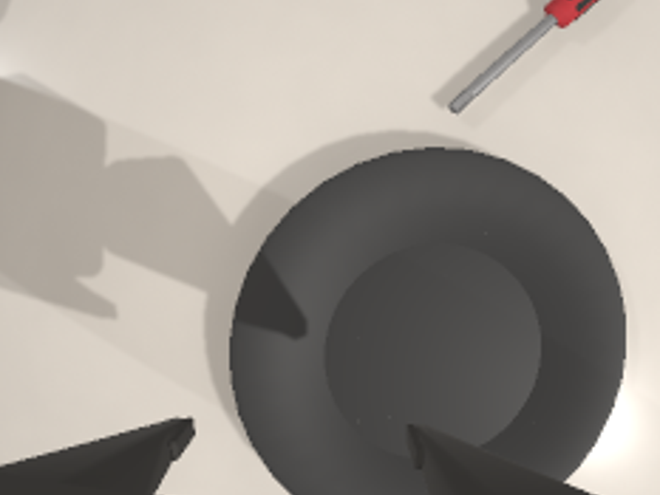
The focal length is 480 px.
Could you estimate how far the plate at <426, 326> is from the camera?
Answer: Roughly 17.9 cm
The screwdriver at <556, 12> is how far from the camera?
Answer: Roughly 16.8 cm
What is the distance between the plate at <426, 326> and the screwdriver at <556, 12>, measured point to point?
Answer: Roughly 14.1 cm
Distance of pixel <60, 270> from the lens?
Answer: Roughly 18.6 cm
